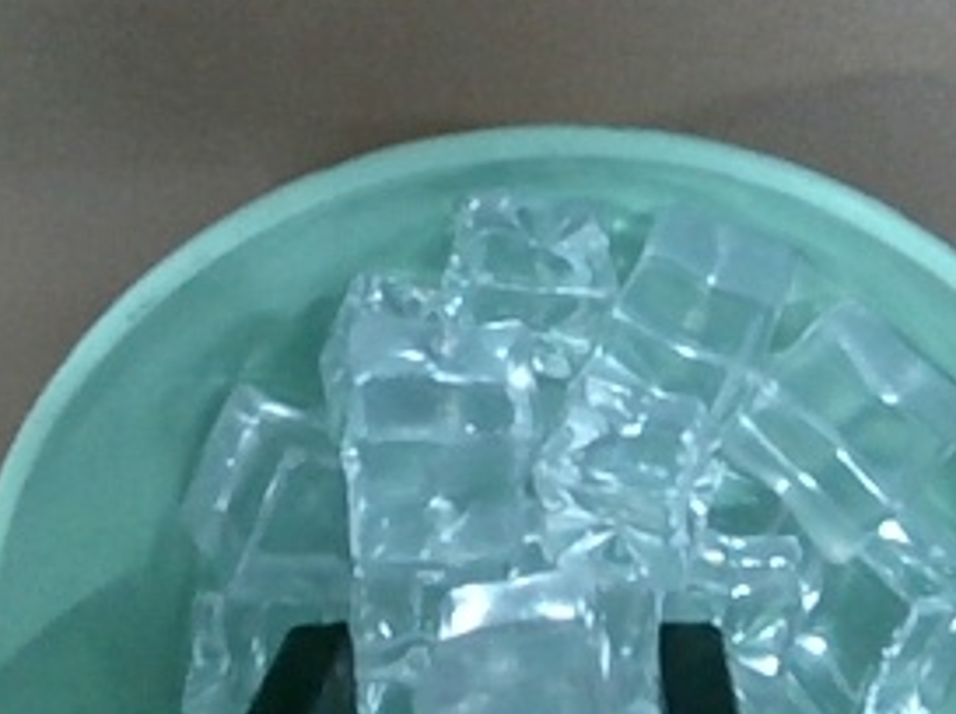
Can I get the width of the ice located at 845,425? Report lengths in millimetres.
26 millimetres

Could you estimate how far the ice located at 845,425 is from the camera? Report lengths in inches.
6.8 inches

